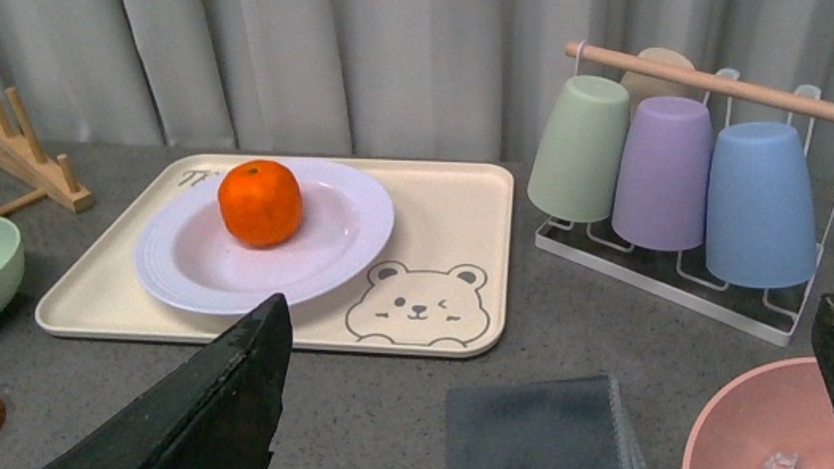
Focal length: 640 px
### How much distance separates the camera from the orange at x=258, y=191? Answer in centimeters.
Its depth is about 56.2 cm.

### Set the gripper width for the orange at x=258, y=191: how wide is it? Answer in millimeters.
roughly 69 mm

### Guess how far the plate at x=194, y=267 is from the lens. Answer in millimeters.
Roughly 572 mm from the viewpoint.

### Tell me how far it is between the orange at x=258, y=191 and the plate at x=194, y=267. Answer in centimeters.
About 9.4 cm.

